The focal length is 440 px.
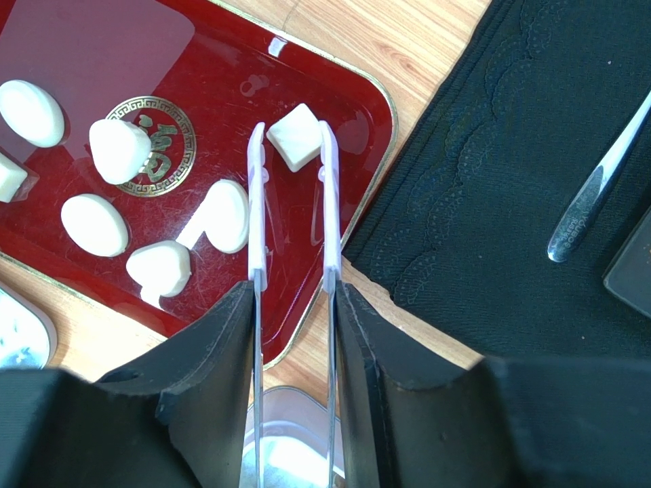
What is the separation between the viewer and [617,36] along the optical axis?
9.33 inches

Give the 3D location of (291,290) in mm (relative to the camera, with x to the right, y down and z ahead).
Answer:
(-19, 25, 237)

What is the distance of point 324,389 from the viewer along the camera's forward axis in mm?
244

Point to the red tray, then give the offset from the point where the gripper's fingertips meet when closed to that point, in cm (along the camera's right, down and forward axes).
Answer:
(68, 41), offset (-12.9, -12.8, 7.9)

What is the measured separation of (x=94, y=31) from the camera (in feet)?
0.750

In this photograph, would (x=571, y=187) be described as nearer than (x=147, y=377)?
No

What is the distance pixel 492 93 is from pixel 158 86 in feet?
0.586

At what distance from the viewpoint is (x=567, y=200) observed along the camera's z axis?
23.9 centimetres

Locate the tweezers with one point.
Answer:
[257,203]

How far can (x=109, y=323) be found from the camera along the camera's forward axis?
0.236 meters

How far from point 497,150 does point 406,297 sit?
3.57 inches

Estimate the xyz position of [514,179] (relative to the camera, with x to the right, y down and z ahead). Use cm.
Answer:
(9.9, -3.4, 23.7)

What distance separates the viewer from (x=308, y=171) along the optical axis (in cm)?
23.5

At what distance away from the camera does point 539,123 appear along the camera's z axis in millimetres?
237

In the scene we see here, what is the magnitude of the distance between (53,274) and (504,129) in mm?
256

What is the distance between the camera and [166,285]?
0.222 meters

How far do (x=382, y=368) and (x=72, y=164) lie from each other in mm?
224

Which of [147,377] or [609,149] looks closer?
[147,377]
